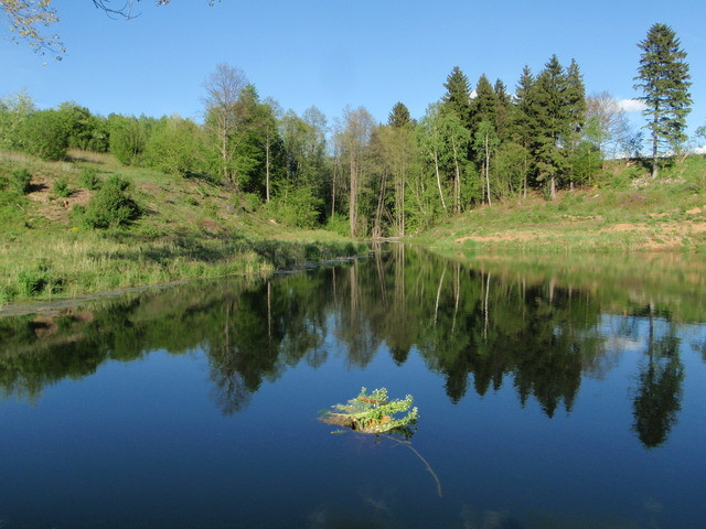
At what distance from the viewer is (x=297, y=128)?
61750 millimetres

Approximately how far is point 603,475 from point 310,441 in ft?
11.5

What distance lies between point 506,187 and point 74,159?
46.7 m

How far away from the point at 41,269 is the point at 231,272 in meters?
8.70

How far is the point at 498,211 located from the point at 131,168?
1540 inches

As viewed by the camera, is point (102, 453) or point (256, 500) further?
point (102, 453)

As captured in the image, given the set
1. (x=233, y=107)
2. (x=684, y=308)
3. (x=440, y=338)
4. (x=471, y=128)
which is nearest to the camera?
(x=440, y=338)

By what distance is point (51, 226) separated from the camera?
26.0 metres

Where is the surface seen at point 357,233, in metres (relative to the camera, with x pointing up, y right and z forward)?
(4.27, 0.67, 65.69)

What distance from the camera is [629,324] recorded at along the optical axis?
13.1 metres

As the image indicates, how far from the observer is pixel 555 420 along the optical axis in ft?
22.8

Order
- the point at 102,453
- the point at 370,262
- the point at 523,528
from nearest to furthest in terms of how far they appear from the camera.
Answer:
the point at 523,528 → the point at 102,453 → the point at 370,262

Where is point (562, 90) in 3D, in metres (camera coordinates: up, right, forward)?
(19.98, 24.04, 55.59)

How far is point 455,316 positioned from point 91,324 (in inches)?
400

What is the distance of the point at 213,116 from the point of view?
50.5m

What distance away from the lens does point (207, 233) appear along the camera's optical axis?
105 feet

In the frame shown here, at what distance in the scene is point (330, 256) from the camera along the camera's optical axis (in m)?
36.8

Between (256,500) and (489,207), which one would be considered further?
(489,207)

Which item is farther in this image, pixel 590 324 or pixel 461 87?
pixel 461 87

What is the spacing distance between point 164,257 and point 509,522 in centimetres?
2039

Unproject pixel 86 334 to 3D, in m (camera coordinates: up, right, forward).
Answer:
(-1.71, -6.51, 11.81)

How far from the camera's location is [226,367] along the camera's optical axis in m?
9.58

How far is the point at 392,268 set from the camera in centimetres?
3020
